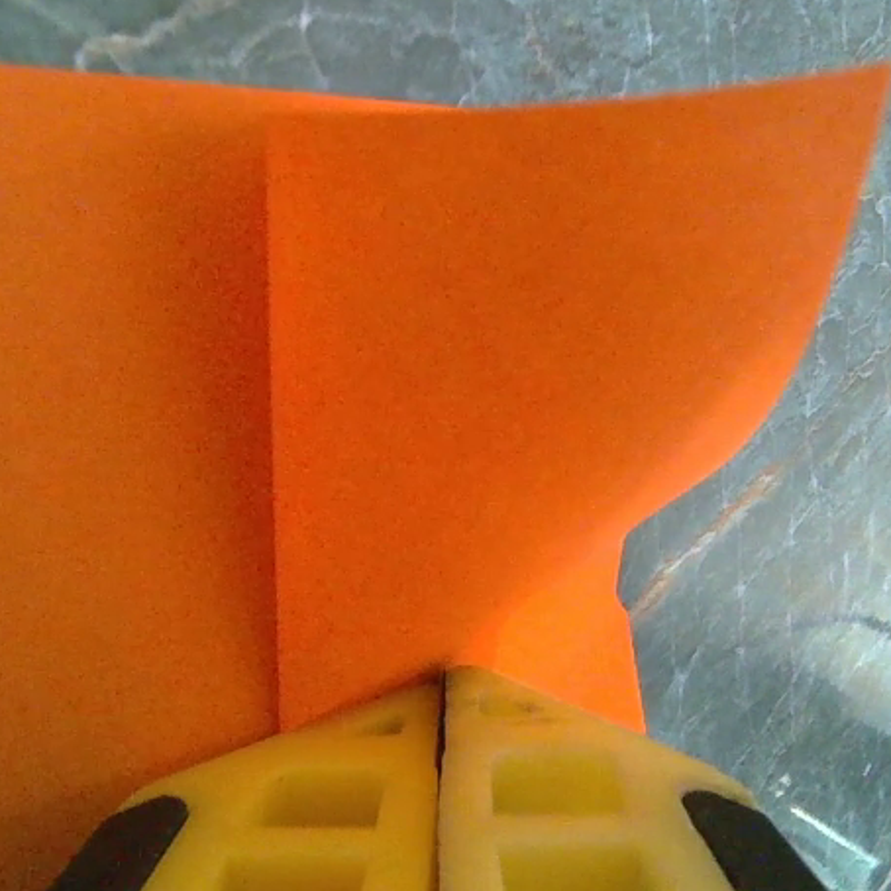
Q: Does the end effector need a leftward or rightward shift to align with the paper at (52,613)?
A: left
